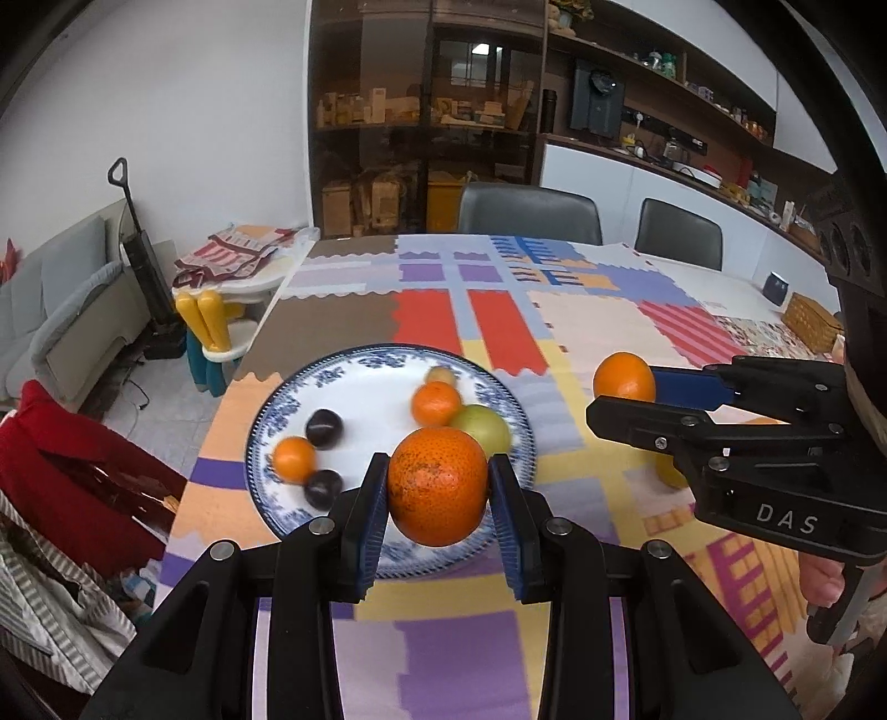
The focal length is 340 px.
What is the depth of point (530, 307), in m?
0.434
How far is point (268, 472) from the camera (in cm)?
21.5
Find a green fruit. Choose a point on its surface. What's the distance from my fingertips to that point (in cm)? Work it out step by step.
Where the fingertips would meet: at (439, 465), depth ≈ 13.1 cm
Green fruit: at (484, 430), depth ≈ 21.3 cm
Forward = object depth - fingertip depth = 21.3 - 13.1 = 8.2 cm
Right of the fingertips ≈ 2.8 cm
Down from the fingertips ≈ -0.1 cm
Straight-line distance = √(forward² + right² + down²) = √(8.2² + 2.8² + (-0.1)²) = 8.7 cm
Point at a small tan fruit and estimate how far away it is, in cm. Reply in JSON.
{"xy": [441, 376], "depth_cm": 28.6}
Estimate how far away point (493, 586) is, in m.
0.178
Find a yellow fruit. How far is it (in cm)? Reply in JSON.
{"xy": [668, 477], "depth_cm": 21.8}
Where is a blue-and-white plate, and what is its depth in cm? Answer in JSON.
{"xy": [278, 421], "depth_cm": 25.2}
